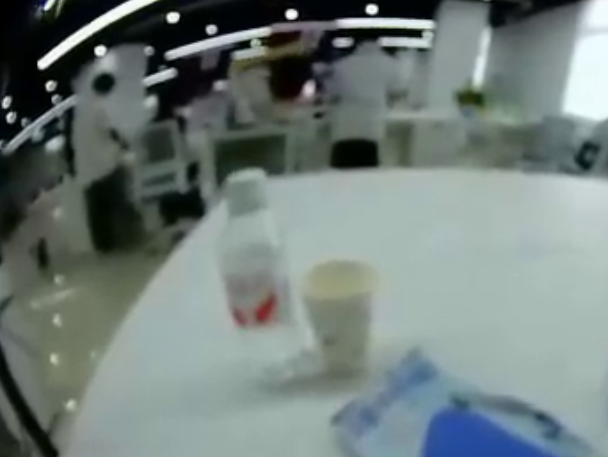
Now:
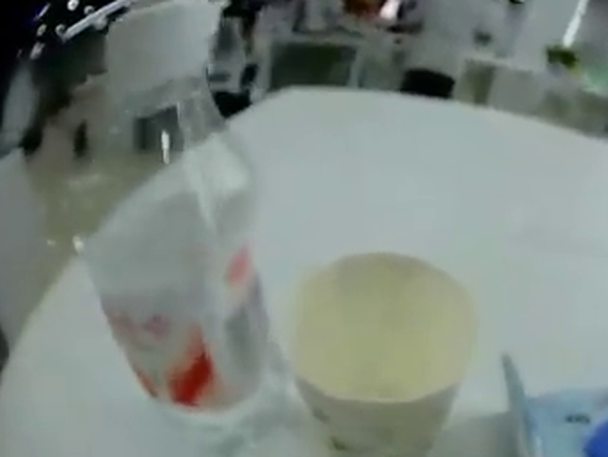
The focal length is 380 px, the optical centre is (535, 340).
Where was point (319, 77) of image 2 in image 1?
[257, 165]
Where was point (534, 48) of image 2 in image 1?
[445, 95]
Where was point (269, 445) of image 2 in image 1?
[292, 367]
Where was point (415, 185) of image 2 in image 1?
[354, 238]
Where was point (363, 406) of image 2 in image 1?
[336, 305]
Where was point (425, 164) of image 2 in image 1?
[359, 223]
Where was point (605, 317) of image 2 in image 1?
[480, 286]
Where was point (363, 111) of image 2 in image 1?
[306, 192]
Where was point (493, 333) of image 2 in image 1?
[407, 304]
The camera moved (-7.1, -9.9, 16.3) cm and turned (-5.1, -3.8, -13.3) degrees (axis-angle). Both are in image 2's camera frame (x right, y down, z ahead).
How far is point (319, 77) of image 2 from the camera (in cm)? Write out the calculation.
Match in image 1: (257, 165)
Lens distortion: too large to triangulate
Depth by eye: about 104.0 cm
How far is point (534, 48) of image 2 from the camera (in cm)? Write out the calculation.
Match in image 1: (445, 95)
Lens distortion: too large to triangulate
Depth by eye: about 405.7 cm
